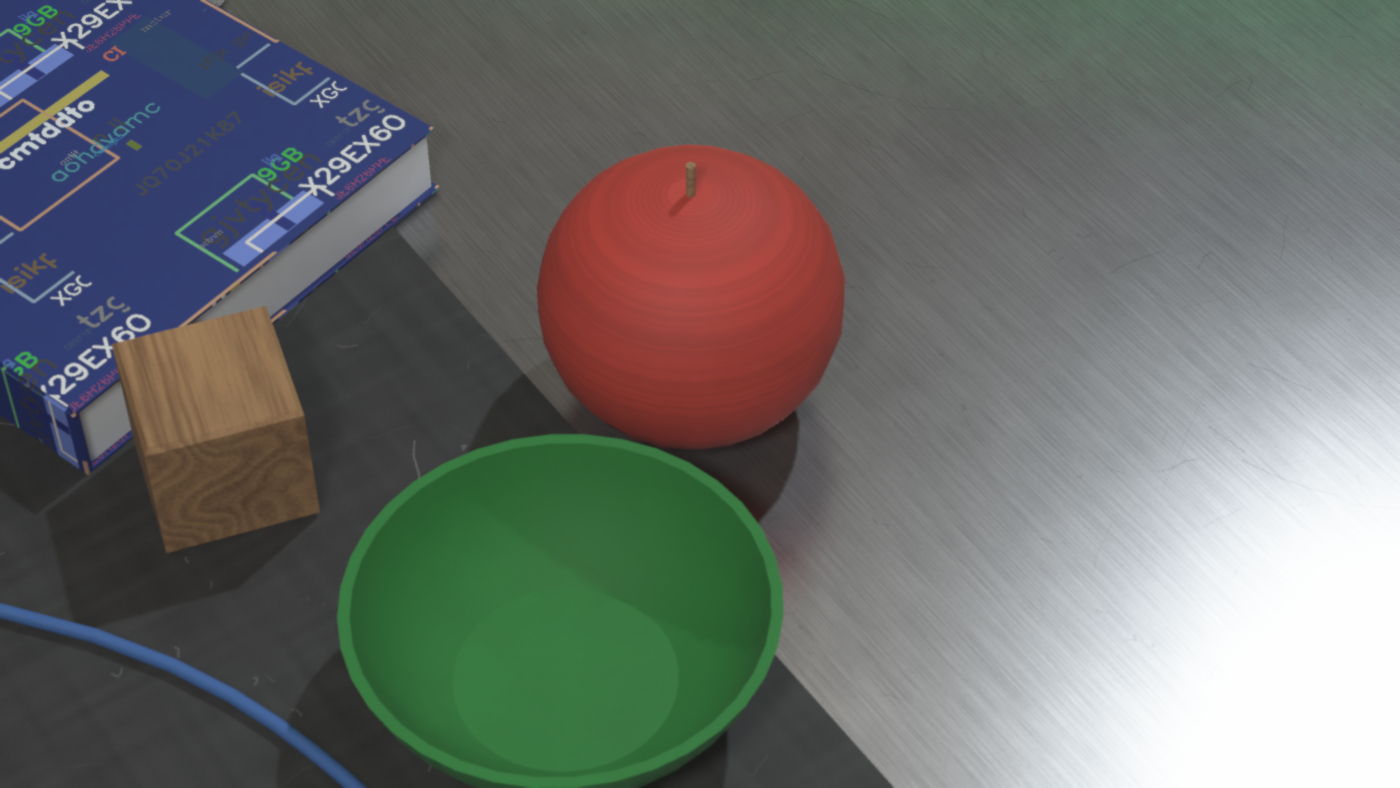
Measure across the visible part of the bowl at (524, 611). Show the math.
True span ≈ 10.9 cm
Edge pixels: (338, 611), (783, 611)
Span in pixels = 783 - 338 = 445 px
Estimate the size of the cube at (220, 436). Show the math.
True span ≈ 5.7 cm
Edge pixels: (191, 324), (246, 531)
Span in pixels = sqrt((246 - 191)^2 + (531 - 324)^2) = 214 px
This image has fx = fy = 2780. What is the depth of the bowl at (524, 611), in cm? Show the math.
Depth = focal length * true span / span in pixels = 2780 * 10.9 / 445 = 68.1 cm
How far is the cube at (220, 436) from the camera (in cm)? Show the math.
Depth = focal length * true span / span in pixels = 2780 * 5.7 / 214 = 74.0 cm
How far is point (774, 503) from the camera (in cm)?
75.2
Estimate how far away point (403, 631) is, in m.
0.703
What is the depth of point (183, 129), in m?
0.814
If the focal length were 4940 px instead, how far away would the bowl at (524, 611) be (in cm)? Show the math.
Depth = focal length * true span / span in pixels = 4940 * 10.9 / 445 = 121.0 cm
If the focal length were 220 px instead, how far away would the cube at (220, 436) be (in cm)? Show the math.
Depth = focal length * true span / span in pixels = 220 * 5.7 / 214 = 5.9 cm
